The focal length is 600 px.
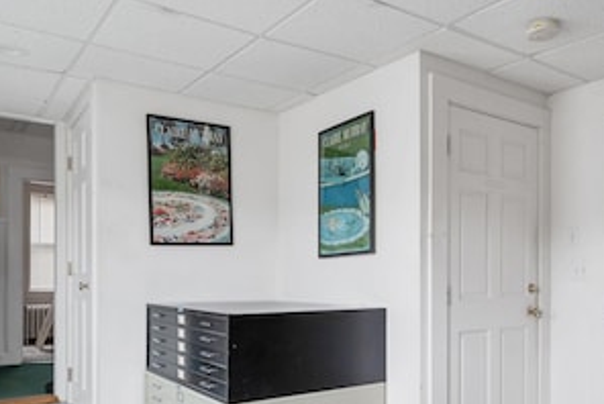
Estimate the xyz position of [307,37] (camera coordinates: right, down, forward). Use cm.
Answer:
(5, -82, 318)

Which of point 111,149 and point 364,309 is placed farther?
point 111,149

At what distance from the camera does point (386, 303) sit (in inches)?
133

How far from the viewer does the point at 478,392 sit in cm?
332

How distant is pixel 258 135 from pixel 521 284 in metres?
2.16

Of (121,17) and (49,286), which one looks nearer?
(121,17)

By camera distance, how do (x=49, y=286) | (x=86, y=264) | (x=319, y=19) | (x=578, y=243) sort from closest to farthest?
(x=319, y=19) → (x=578, y=243) → (x=86, y=264) → (x=49, y=286)

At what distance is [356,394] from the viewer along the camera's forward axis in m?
3.22

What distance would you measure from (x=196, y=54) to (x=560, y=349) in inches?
111

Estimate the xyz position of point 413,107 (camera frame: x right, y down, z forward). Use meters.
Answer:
(0.62, -0.51, 3.31)

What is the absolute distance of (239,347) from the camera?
2895mm

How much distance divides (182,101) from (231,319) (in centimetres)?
193

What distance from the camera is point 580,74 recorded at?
11.5 feet

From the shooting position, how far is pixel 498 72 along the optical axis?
3.53 metres

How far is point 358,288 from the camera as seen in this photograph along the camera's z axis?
3627 millimetres

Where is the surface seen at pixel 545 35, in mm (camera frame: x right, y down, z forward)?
(1217, -817, 2949)

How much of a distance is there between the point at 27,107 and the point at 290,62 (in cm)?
222

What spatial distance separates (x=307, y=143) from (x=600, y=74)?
193 centimetres

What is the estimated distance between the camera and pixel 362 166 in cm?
364

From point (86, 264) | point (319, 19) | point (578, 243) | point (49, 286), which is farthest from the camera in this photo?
point (49, 286)

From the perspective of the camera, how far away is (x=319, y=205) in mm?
4042

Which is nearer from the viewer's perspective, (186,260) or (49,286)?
(186,260)

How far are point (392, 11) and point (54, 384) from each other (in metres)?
4.26
